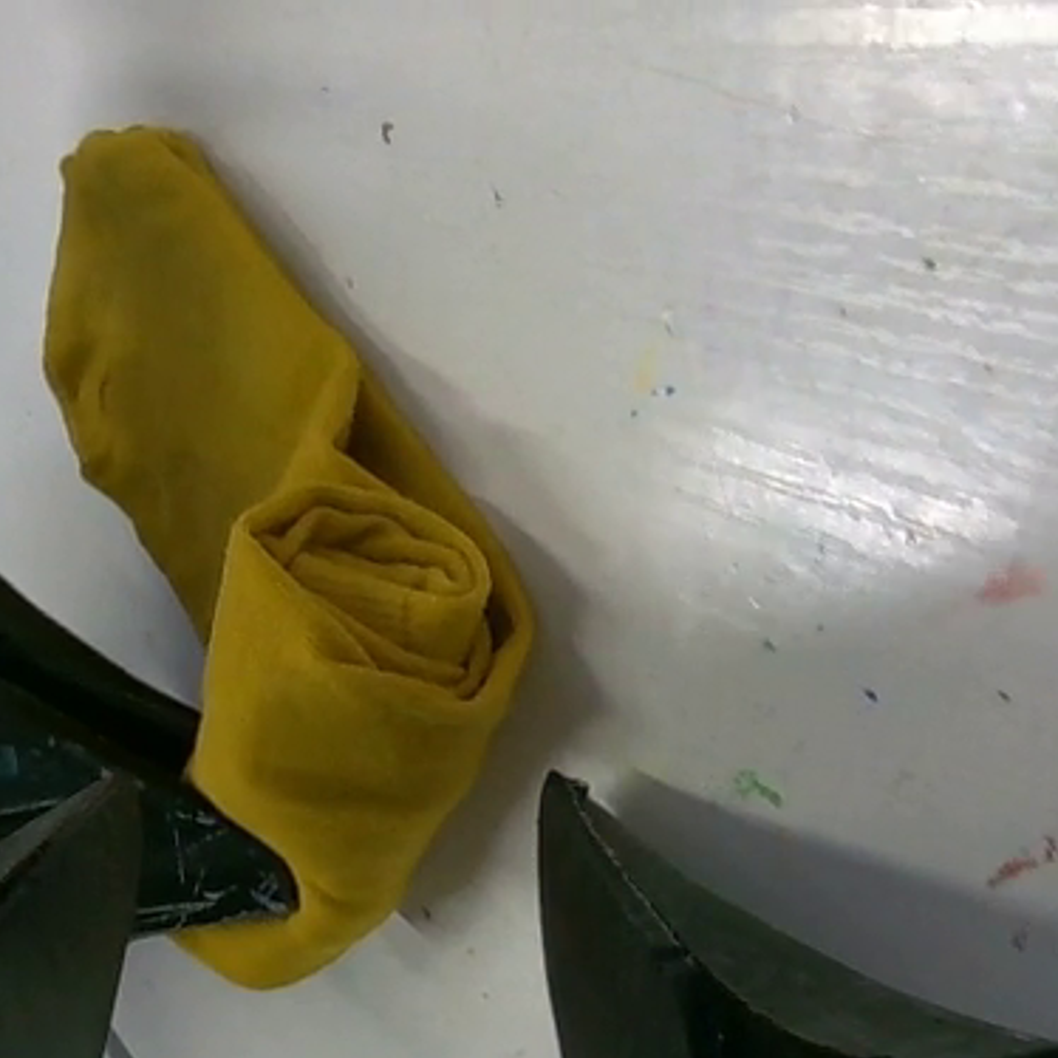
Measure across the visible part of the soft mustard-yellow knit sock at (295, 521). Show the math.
Actual size ~ 12.9 cm
Edges: (212, 170), (389, 913)
Size in the image = sqrt((389 - 212)**2 + (913 - 170)**2) = 764 px
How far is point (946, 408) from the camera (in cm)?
10.3
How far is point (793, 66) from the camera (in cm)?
10.7
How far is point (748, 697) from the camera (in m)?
0.129
